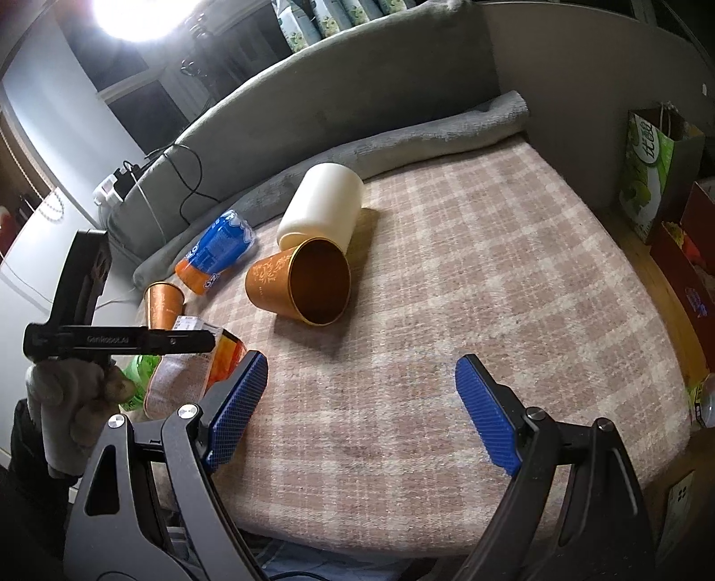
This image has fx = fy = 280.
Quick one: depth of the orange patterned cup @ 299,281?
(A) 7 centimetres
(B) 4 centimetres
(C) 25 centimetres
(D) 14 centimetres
(C)
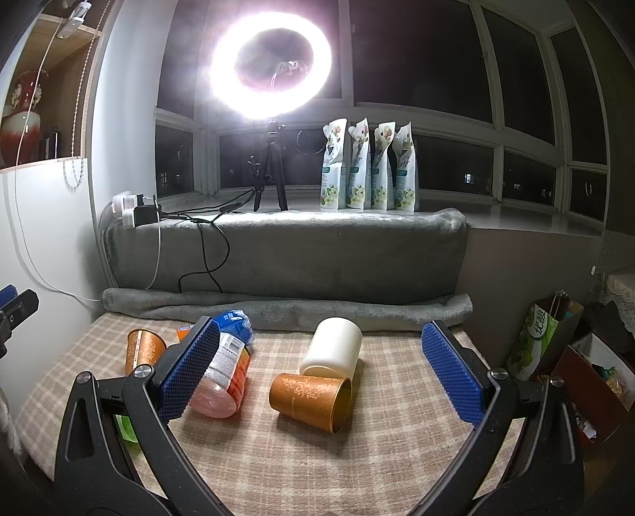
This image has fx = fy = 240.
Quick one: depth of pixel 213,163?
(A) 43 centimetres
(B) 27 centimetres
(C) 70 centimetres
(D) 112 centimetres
(D)
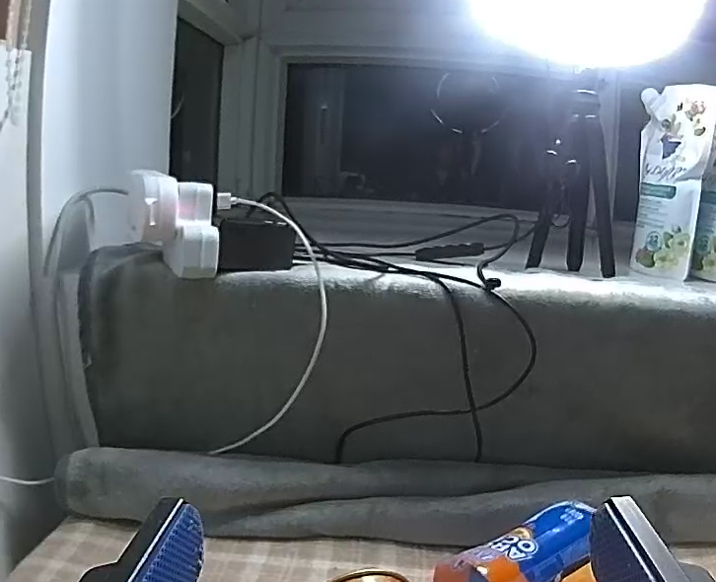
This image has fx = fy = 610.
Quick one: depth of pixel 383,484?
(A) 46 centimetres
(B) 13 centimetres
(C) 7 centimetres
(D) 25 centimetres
(A)
